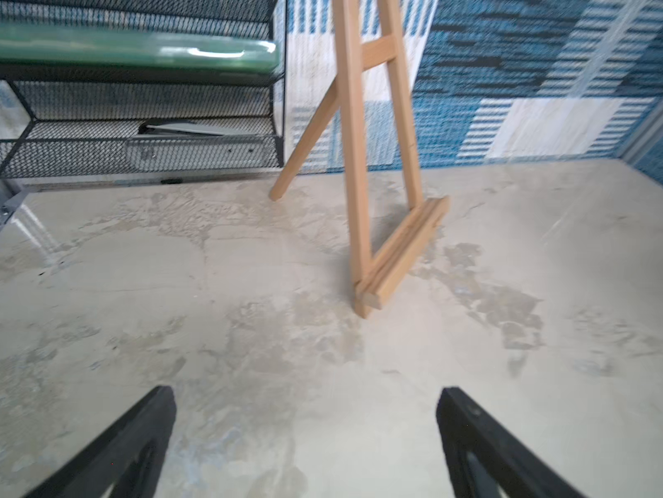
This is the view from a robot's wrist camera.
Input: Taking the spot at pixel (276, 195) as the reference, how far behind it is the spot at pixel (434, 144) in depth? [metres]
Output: 0.122 metres
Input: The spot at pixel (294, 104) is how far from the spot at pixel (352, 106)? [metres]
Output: 0.236 metres
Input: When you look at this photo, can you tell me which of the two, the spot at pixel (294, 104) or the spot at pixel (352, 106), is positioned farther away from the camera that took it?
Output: The spot at pixel (294, 104)
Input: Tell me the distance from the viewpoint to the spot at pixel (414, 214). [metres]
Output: 0.357 metres
